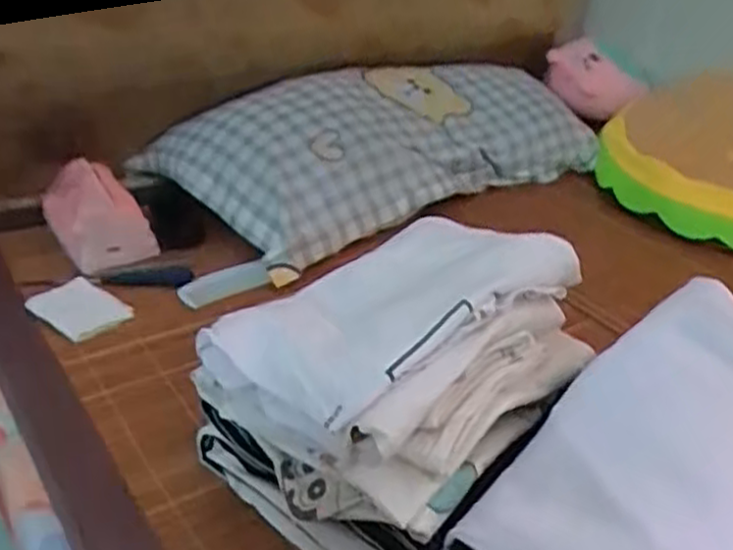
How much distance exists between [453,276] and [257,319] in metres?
0.15

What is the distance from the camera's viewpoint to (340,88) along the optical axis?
105.0 centimetres

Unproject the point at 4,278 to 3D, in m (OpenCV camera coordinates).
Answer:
(-0.375, 0.004, 0.801)

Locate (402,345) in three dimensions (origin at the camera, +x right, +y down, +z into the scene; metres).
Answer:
(0.024, 0.047, 0.515)

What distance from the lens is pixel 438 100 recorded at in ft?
3.92

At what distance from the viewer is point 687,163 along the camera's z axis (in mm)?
1053

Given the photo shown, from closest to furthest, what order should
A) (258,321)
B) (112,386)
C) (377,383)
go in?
(377,383) < (258,321) < (112,386)

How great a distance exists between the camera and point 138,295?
81.2 centimetres

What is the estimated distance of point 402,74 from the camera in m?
1.13

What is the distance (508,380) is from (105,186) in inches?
19.04

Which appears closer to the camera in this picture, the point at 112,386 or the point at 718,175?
the point at 112,386

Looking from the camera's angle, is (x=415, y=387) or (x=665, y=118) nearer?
(x=415, y=387)

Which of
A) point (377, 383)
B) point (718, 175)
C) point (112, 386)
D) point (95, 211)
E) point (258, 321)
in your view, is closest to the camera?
point (377, 383)

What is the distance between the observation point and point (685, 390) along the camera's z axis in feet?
1.71

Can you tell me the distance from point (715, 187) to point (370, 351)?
715 millimetres

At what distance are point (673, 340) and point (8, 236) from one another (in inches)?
27.29

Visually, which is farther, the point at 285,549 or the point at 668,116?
the point at 668,116

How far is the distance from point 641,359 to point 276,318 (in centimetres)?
26.7

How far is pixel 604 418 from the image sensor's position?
20.67 inches

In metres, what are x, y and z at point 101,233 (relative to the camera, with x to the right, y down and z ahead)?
(-0.282, -0.044, 0.822)

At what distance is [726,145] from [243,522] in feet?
2.70

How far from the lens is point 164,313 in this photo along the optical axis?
2.625ft

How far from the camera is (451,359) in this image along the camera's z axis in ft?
1.74
